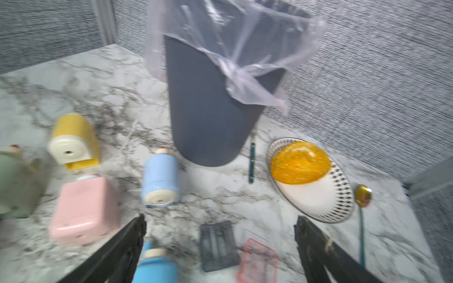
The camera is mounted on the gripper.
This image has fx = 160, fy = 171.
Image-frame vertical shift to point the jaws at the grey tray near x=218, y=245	down
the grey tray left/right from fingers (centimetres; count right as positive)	-0.6
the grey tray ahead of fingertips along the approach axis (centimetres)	10.5
